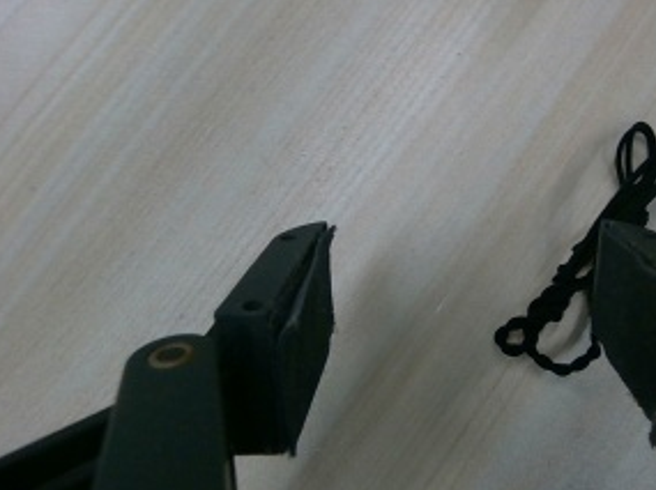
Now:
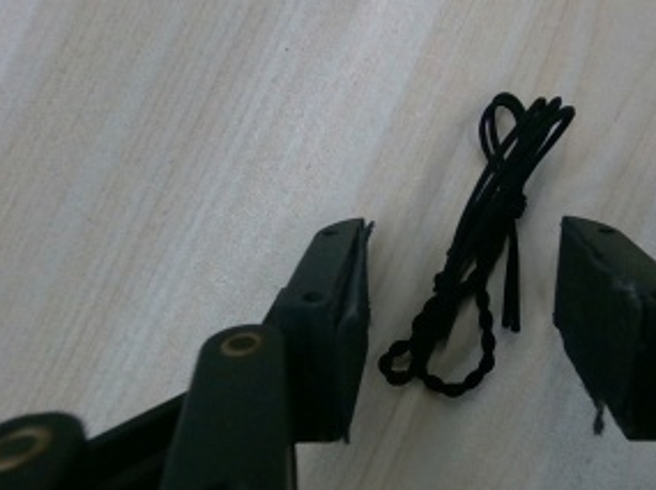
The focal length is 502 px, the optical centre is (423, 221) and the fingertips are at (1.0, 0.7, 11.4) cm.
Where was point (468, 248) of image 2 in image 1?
[589, 249]
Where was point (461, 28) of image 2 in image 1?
[610, 63]
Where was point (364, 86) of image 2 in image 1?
[519, 96]
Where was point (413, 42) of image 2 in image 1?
[566, 68]
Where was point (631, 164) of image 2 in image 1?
out of view
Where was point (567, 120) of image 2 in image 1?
out of view
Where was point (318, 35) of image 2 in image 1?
[486, 48]
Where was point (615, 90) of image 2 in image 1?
out of view
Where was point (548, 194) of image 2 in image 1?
out of view
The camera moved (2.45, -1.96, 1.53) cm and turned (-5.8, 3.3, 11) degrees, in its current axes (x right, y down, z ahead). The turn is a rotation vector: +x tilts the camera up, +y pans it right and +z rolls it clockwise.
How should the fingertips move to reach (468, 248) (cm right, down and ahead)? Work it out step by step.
Match in image 1: (589, 249)
Lens distortion: small
Corrected for the turn = (589, 249) rotated by (5.8, -3.3, -11) degrees = (555, 169)
Disparity in x = 555 - 468 = 87 px
Pixels from centre = 555 - 423 = 132 px
Depth = (focal length × move right - pixels from centre × move ahead) / disparity = (502 × 2.45 - 132 × 1.53) / 87 = (1229.9 - 201.96) / 87 = 1027.94 / 87 = 11.8 cm
Right of the camera = (x - centre x) × depth / focal length = (468 - 423) × 11.8 / 502 = 1.1 cm
Down from the camera = (y - centre y) × depth / focal length = (248 - 221) × 11.8 / 502 = 0.6 cm
Offset = (right, down, depth) - fingertips = (1.1, 0.6, 11.8) - (1.0, 0.7, 11.4) = (0.1, -0.1, 0.4) cm
Is that point where the fingertips would close? yes
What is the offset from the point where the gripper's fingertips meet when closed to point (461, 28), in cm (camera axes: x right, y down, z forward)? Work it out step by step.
Match in image 1: (610, 63)
Lens distortion: small
Corrected for the turn = (610, 63) rotated by (5.8, -3.3, -11) degrees = (546, -23)
Disparity in x = 546 - 461 = 85 px
Pixels from centre = 546 - 423 = 123 px
Depth = (focal length × move right - pixels from centre × move ahead) / disparity = (502 × 2.45 - 123 × 1.53) / 85 = (1229.9 - 188.19) / 85 = 1041.71 / 85 = 12.3 cm
Right of the camera = (x - centre x) × depth / focal length = (461 - 423) × 12.3 / 502 = 0.9 cm
Down from the camera = (y - centre y) × depth / focal length = (28 - 221) × 12.3 / 502 = -4.7 cm
Offset = (right, down, depth) - fingertips = (0.9, -4.7, 12.3) - (1.0, 0.7, 11.4) = (-0.1, -5.4, 0.9) cm
Is that point where the fingertips would close? no
